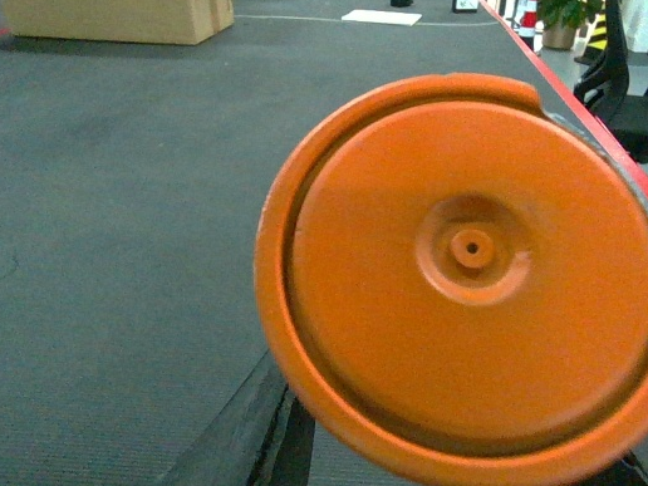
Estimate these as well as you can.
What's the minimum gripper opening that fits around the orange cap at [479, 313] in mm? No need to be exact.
51

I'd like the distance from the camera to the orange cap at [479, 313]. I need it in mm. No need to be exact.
66

